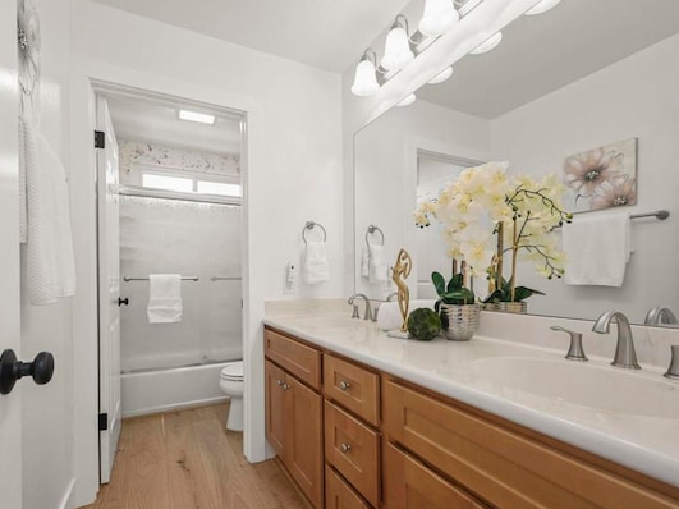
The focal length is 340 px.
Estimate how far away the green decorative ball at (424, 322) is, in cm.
120.0
